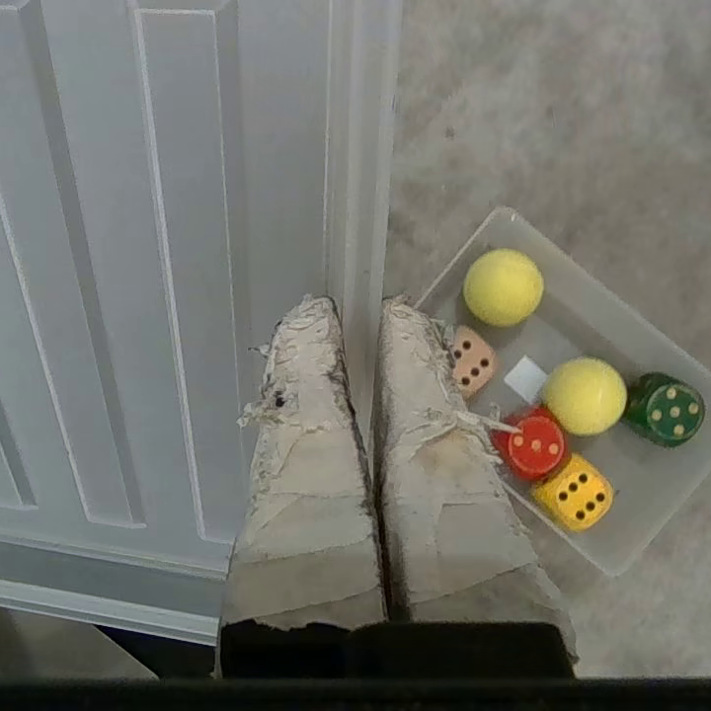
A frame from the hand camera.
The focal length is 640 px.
### Guess how far the dark green die located at (x=665, y=409) is from the lens.
about 51 centimetres

### How much distance separates the camera from the small white sticker?
about 56 centimetres

### 3.3 centimetres wide hole, the yellow die located at (x=574, y=492) pass or not
no

### How long would a straight line from the red die located at (x=529, y=442) to the dark green die located at (x=665, y=409) be?
about 11 centimetres

